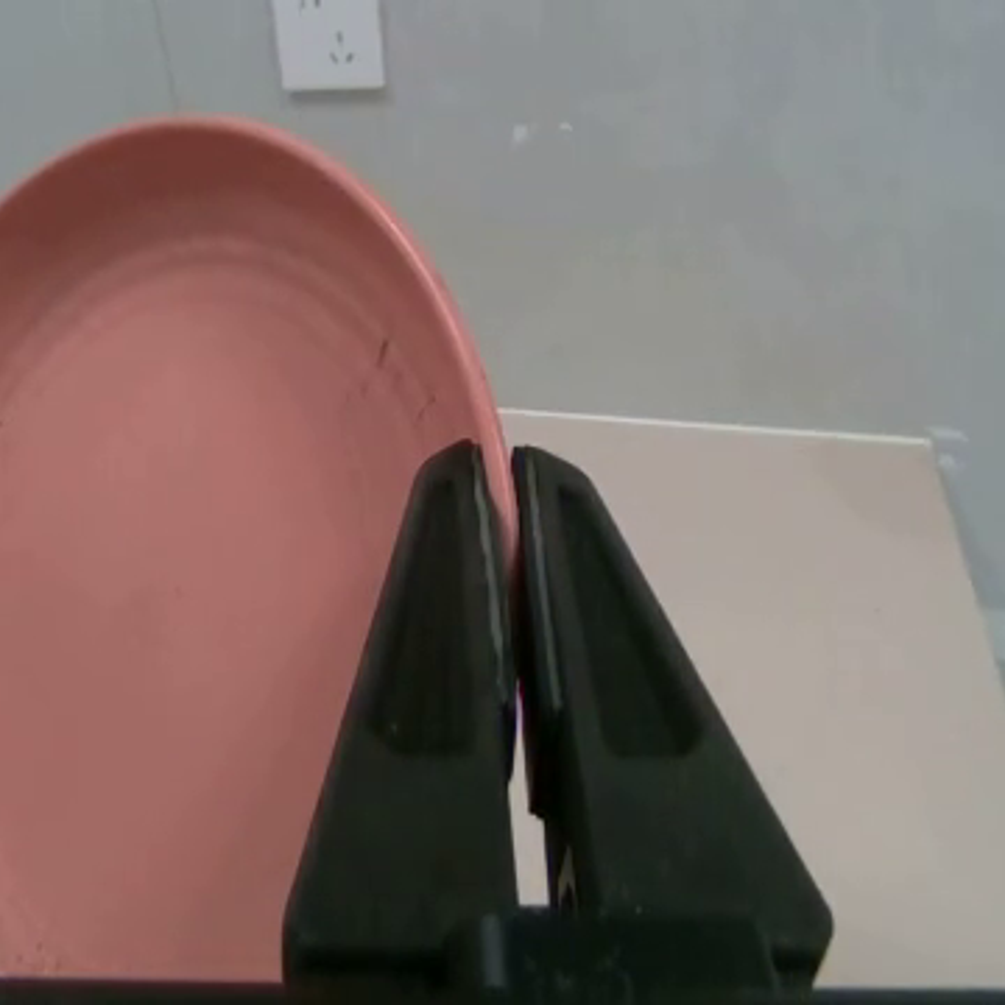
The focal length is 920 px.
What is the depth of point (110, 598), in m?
0.179
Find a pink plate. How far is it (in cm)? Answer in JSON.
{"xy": [101, 559], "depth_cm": 18.1}
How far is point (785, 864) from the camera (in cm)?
7.0
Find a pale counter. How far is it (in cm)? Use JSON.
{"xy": [802, 615], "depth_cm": 60.6}
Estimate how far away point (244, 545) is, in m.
0.164
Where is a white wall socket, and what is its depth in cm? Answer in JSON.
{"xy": [333, 43], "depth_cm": 67.9}
